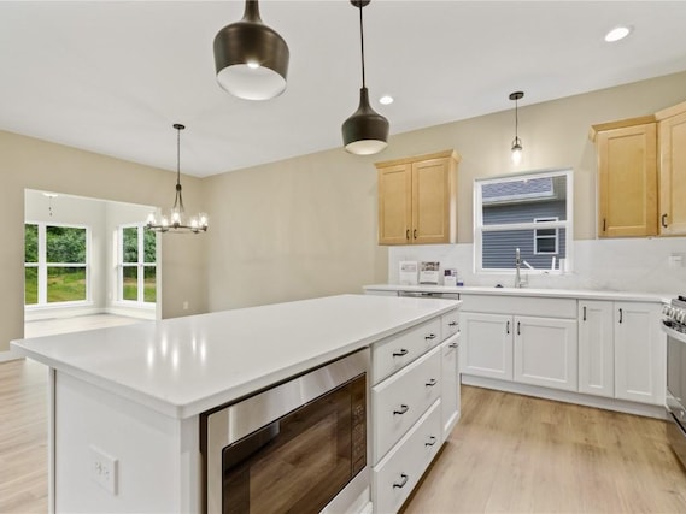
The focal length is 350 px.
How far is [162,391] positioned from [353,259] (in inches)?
164

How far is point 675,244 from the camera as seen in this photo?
3.10m

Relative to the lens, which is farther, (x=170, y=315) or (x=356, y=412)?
(x=170, y=315)

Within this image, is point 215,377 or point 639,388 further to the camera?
point 639,388

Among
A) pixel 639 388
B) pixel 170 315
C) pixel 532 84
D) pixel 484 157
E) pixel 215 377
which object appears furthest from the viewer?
pixel 170 315

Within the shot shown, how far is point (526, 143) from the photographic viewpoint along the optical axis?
3778 mm

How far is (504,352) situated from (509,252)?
1191 millimetres

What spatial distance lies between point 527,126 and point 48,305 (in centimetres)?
945

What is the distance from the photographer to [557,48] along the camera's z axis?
2801 mm

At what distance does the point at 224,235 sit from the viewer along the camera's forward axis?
20.8 feet

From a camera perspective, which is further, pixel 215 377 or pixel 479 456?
pixel 479 456

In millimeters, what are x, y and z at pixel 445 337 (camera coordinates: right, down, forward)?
(622, 494, 2188)

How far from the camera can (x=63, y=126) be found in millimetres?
4110

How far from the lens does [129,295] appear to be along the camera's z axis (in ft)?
26.2

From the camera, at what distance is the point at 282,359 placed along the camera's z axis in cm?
101

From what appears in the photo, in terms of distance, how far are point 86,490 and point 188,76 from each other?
10.3 ft

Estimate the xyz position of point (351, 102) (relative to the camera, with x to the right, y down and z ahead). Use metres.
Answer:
(0.08, -1.59, 3.65)

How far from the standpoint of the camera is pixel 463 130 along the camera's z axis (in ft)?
13.5

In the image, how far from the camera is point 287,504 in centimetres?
103

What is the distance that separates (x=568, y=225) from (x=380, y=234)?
6.26 feet

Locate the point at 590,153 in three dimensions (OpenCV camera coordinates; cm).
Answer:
(236, -100, 349)

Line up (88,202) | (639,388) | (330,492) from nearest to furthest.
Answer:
1. (330,492)
2. (639,388)
3. (88,202)

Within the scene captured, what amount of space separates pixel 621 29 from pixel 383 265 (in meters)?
3.02
